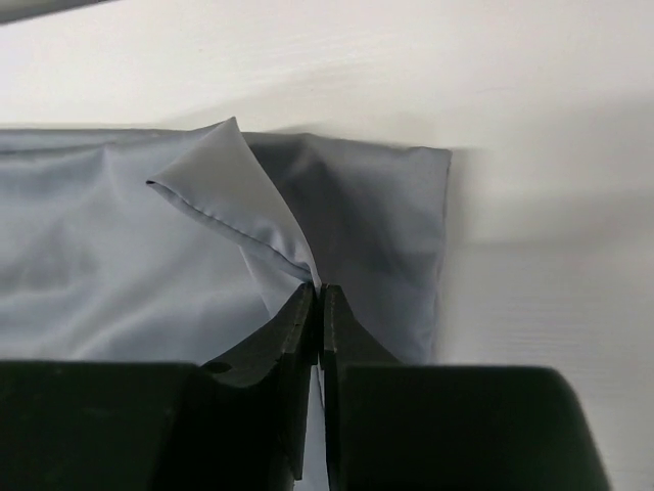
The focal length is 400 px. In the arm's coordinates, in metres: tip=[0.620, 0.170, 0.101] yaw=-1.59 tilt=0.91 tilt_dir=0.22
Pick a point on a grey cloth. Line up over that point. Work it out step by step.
Grey cloth: pixel (112, 276)
Spot straight below the gripper: (364, 278)
Offset right in the picture ~ -0.169 m
Offset up in the picture ~ -0.003 m
Picture right, in the arm's axes = (cos(yaw), sin(yaw)) = (cos(-1.59), sin(-1.59)) = (-0.019, -1.000)
Picture up, in the arm's axes = (-sin(yaw), cos(yaw)) = (1.000, -0.019)
Move = offset right * picture right + offset up * picture up = -0.169 * (-0.019, -1.000) + (-0.003) * (1.000, -0.019) = (0.000, 0.169) m
New position = tip + move = (0.620, 0.170) + (0.000, 0.169) = (0.620, 0.339) m
Distance to move = sqrt(0.000**2 + 0.169**2) = 0.169 m
Lined up before moving (within 0.02 m)? 0.169 >= 0.02, so no
